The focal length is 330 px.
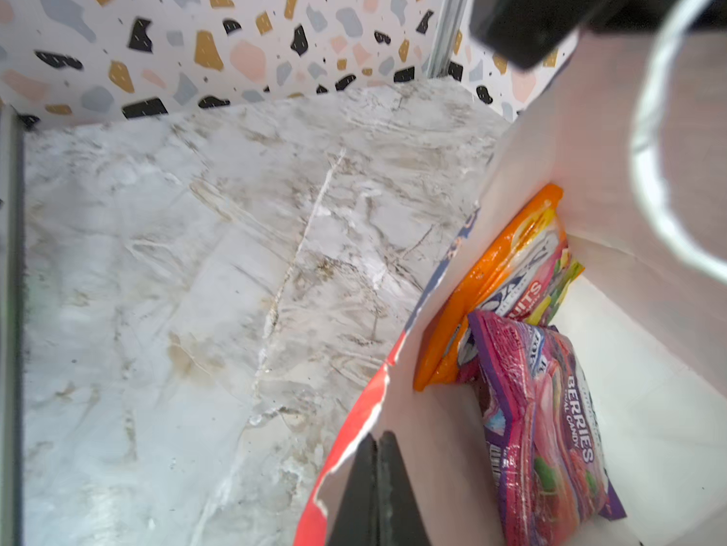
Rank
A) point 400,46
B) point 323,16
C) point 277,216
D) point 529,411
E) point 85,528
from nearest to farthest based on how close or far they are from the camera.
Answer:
point 529,411 → point 85,528 → point 277,216 → point 323,16 → point 400,46

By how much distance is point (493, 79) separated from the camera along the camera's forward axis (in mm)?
632

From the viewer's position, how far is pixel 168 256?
330 millimetres

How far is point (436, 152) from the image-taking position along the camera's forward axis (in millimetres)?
503

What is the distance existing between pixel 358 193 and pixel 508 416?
0.30 m

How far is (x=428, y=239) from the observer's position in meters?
0.39

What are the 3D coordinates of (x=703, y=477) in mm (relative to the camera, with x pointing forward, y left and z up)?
(217, -236, -132)

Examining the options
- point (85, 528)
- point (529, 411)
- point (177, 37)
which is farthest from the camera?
point (177, 37)

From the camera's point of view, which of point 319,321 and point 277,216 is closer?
point 319,321

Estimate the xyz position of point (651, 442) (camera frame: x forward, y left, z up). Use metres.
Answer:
(0.238, -0.218, -0.119)

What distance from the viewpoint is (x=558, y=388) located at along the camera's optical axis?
0.700 ft

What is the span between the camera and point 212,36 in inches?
19.39

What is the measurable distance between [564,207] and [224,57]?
0.55 metres

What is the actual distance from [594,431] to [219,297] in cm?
32.4

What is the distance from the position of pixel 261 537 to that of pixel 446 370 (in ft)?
0.51

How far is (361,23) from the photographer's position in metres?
0.59

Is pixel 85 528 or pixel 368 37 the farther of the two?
pixel 368 37

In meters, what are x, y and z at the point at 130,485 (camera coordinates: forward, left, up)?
(0.222, 0.152, -0.130)

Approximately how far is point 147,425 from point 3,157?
1.196 feet

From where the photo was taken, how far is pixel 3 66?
409 mm

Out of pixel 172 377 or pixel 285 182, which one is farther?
pixel 285 182

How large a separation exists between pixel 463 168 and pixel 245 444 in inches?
17.15

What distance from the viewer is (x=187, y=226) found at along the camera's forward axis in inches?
13.97
